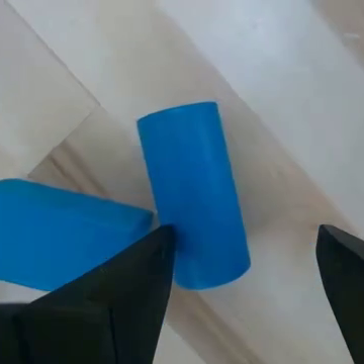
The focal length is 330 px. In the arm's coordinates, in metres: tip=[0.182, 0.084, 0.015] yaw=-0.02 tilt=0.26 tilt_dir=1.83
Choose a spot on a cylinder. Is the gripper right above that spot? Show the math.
Cylinder: pixel (192, 191)
Going straight down, the gripper lands at: (247, 235)
Gap right in the image ≈ -0.018 m
Gap up in the image ≈ 0.017 m
Image right, in the arm's axes = (cos(yaw), sin(yaw)) = (cos(-0.02), sin(-0.02)) = (1.000, -0.020)
Image up, in the arm's axes = (-sin(yaw), cos(yaw)) = (0.020, 1.000)
Move = gap right · image right + gap up · image up = -0.018 · (1.000, -0.020) + 0.017 · (0.020, 1.000) = (-0.018, 0.017) m
New position = tip + move = (0.182, 0.084) + (-0.018, 0.017) = (0.164, 0.101) m
Distance to move = √((-0.018)² + 0.017²) = 0.025 m
Lined up (within 0.02 m)? 0.025 ≥ 0.02, so no
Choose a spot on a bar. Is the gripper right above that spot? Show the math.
Bar: pixel (40, 237)
Going straight down, the gripper lands at: (247, 235)
Gap right in the image ≈ -0.070 m
Gap up in the image ≈ 0.001 m
Image right, in the arm's axes = (cos(yaw), sin(yaw)) = (cos(-0.02), sin(-0.02)) = (1.000, -0.020)
Image up, in the arm's axes = (-sin(yaw), cos(yaw)) = (0.020, 1.000)
Move = gap right · image right + gap up · image up = -0.070 · (1.000, -0.020) + 0.001 · (0.020, 1.000) = (-0.070, 0.002) m
New position = tip + move = (0.182, 0.084) + (-0.070, 0.002) = (0.112, 0.086) m
Distance to move = √((-0.070)² + 0.002²) = 0.070 m
Lined up (within 0.02 m)? 0.070 ≥ 0.02, so no
